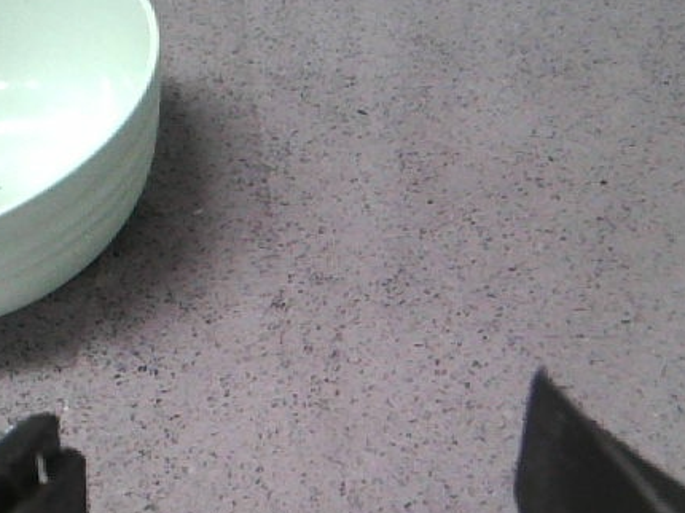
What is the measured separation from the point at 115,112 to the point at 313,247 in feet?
0.369

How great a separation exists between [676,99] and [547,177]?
0.302 feet

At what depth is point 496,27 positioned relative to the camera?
1.528 feet

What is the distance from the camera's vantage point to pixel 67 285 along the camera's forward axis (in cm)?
34.4

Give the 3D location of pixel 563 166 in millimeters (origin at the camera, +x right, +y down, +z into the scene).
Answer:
(106, -44, 392)

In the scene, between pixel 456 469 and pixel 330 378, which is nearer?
pixel 456 469

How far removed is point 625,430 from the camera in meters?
0.301

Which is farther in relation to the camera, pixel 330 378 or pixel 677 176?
pixel 677 176

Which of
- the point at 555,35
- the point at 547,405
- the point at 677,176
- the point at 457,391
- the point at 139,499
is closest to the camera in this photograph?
the point at 547,405

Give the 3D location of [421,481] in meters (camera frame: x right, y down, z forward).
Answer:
(0.028, 0.081, 0.287)

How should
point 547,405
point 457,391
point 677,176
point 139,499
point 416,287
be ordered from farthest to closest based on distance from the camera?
point 677,176 → point 416,287 → point 457,391 → point 139,499 → point 547,405

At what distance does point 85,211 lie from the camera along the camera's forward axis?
0.900 ft

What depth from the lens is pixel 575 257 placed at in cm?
35.4

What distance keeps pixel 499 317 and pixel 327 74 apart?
183mm

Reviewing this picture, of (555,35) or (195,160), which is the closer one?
(195,160)

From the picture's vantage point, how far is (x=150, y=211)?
0.373 meters

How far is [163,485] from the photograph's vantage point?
0.285m

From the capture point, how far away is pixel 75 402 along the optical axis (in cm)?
30.7

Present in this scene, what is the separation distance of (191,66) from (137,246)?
0.138 meters

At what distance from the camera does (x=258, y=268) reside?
351mm

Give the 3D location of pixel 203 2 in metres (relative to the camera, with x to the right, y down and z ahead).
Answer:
(-0.088, -0.161, 0.491)

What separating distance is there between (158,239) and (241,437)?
0.111 m

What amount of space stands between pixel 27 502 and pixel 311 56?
38.7 centimetres
